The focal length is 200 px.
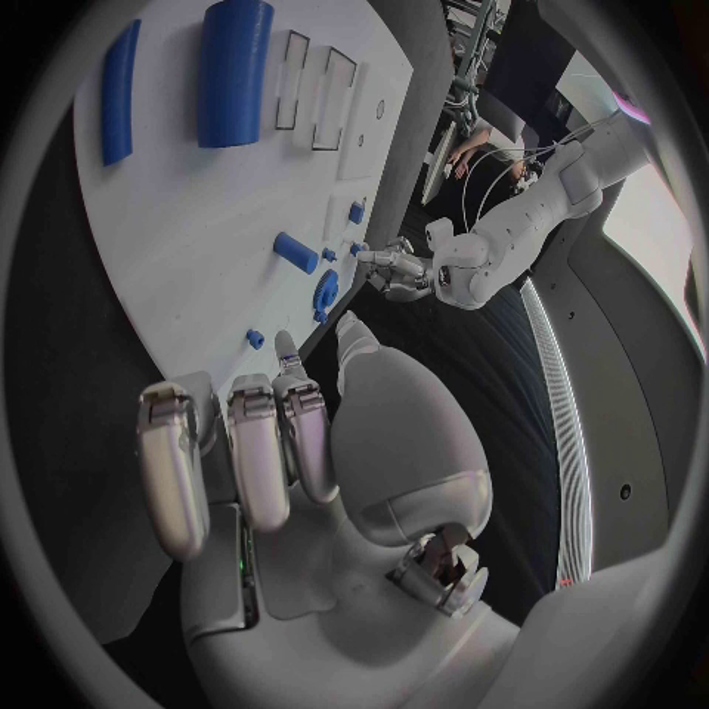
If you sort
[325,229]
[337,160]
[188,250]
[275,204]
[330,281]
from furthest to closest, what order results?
[330,281] > [325,229] > [337,160] > [275,204] > [188,250]

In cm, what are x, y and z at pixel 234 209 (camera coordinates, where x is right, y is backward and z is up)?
(-7.5, -10.3, 7.6)

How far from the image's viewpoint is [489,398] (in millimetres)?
1074

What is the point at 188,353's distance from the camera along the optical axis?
0.11 m

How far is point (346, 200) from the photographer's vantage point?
0.23 metres

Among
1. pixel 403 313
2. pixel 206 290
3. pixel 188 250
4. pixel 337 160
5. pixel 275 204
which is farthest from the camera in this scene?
pixel 403 313

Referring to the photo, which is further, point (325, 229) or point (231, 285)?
point (325, 229)

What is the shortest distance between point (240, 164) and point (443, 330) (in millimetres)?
1317

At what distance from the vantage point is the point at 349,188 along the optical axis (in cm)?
22.7

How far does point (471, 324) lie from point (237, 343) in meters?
1.62

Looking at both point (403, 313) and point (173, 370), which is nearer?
point (173, 370)

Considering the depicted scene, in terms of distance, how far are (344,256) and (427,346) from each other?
2.894 feet

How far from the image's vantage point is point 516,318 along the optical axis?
1823mm

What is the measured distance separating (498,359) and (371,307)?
3.575ft

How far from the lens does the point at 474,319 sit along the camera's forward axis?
1.42 metres

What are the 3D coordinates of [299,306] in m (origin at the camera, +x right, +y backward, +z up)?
(-0.071, -0.272, 0.055)

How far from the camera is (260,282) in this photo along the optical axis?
15.9 centimetres

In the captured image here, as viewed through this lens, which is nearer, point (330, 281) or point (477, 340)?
point (330, 281)

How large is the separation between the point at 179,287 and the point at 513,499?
1426 millimetres

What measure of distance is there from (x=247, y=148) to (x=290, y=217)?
70 mm

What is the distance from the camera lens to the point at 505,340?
1.47 m

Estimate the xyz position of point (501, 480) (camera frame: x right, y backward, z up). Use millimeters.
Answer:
(849, -830, -563)

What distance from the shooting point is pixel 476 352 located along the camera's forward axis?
4.035ft
